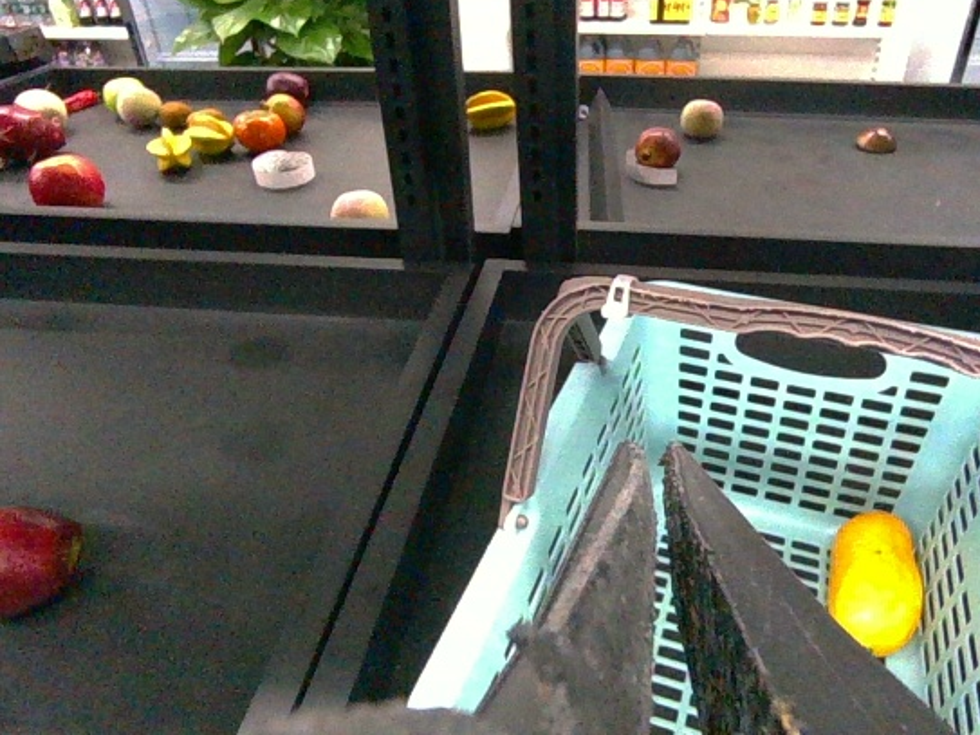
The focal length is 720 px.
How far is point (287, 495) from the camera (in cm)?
62.3
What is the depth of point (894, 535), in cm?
52.3
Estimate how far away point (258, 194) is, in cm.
118.7
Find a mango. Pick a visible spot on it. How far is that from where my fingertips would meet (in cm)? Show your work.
Where the fingertips would meet: pixel (640, 463), depth ~ 10.2 cm
Mango: pixel (878, 580), depth ~ 48.8 cm
Forward = object depth - fingertip depth = 48.8 - 10.2 = 38.6 cm
Right of the fingertips ~ 19.6 cm
Down from the fingertips ~ 16.2 cm
Distance = sqrt(forward**2 + right**2 + down**2) = sqrt(38.6**2 + 19.6**2 + 16.2**2) = 46.2 cm
